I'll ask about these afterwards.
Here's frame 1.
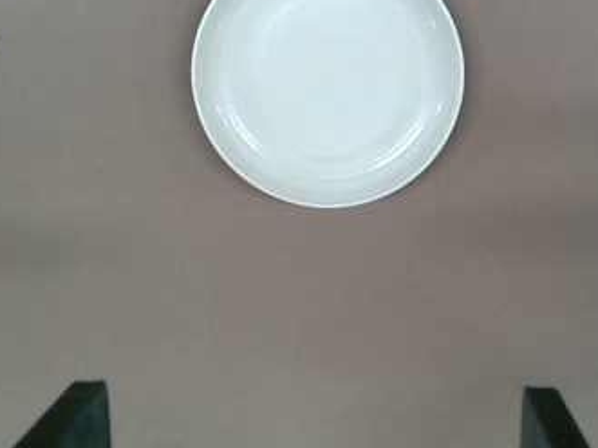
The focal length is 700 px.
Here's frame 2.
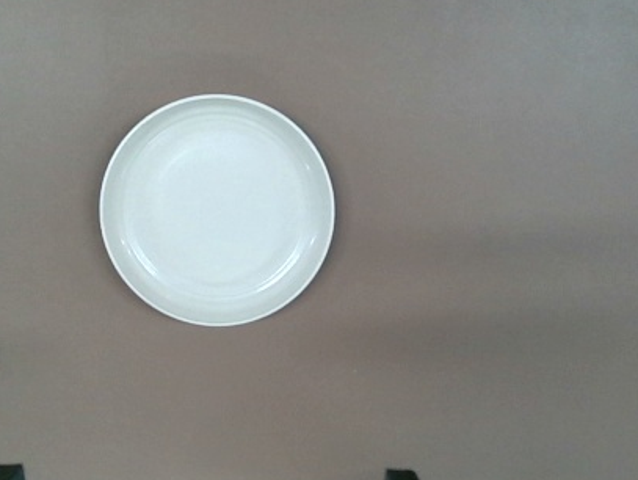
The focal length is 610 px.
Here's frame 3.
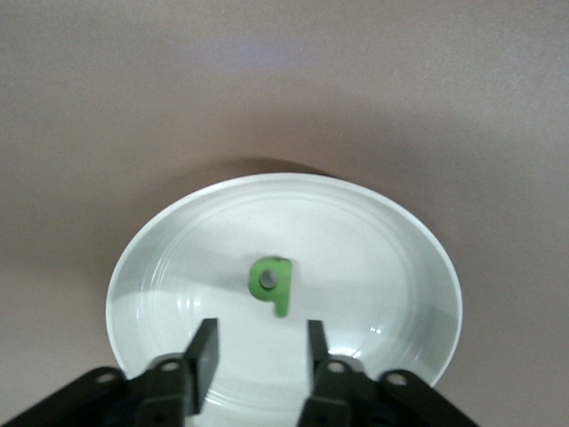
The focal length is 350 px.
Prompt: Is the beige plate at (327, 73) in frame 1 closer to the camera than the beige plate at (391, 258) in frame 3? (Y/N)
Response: N.

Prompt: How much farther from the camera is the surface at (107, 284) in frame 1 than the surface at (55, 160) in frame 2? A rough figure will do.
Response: 98 millimetres.

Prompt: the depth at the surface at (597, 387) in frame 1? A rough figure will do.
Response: 603 millimetres.

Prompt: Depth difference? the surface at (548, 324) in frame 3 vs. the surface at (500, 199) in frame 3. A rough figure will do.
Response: 35 millimetres.

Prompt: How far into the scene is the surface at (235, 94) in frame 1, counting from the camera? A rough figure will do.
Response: 526 millimetres.

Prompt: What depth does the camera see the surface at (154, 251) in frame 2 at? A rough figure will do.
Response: 523 millimetres.

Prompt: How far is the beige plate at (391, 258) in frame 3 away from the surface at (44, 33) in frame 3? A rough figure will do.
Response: 200 millimetres.

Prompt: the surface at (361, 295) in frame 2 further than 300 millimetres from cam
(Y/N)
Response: Y.

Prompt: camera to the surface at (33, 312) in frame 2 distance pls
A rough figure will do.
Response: 527 millimetres.

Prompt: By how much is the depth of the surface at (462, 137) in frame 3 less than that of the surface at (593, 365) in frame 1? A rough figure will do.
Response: 423 millimetres.

